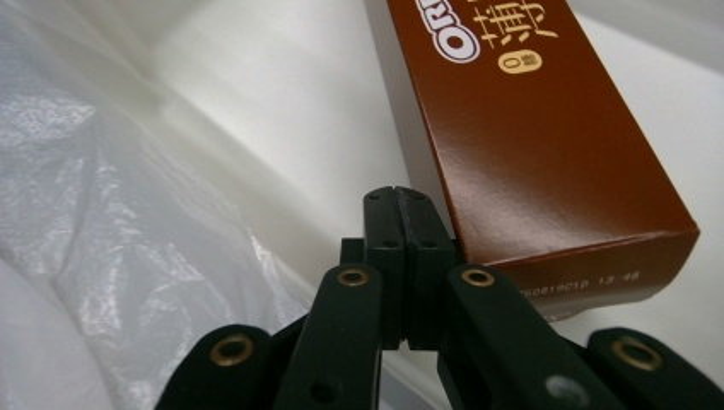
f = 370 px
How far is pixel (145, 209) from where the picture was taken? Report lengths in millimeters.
It's roughly 155 mm from the lens.
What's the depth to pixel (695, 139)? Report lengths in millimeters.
148 mm or so.
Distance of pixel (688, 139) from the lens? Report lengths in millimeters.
About 149 mm from the camera.
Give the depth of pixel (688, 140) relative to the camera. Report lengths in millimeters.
Depth: 148 mm.
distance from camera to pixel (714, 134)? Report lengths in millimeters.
Roughly 149 mm from the viewpoint.
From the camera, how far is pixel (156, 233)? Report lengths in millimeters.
It's about 150 mm away.
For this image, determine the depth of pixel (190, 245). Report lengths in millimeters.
Estimated at 147 mm.
